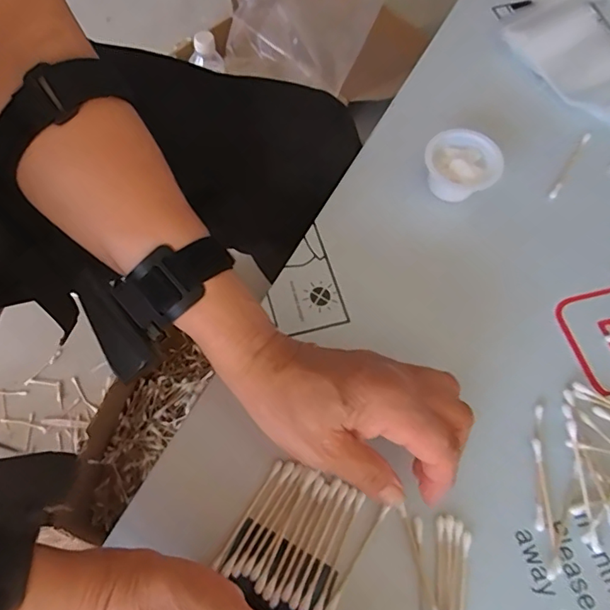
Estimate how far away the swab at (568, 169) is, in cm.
38.8
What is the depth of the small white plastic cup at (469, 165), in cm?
37.5
